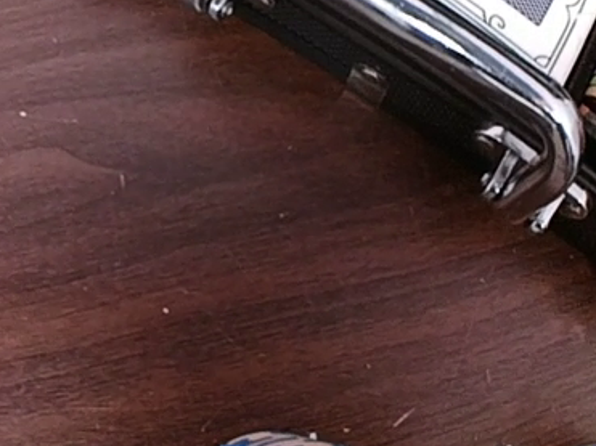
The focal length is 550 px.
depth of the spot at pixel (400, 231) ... 14 cm
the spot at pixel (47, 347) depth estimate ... 13 cm
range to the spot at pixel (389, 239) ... 14 cm
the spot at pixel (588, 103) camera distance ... 13 cm
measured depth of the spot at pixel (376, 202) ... 15 cm
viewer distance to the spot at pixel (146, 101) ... 15 cm
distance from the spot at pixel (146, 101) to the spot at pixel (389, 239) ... 8 cm
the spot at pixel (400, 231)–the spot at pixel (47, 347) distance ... 10 cm
